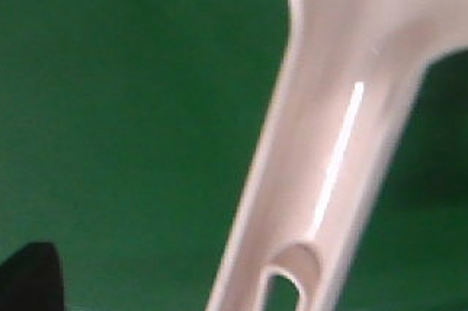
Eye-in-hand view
Measured against the claw, the handle @ (316,183) lies right.
Looking down the gripper's axis, the fingertips are behind the handle @ (316,183) by 4.4 cm.
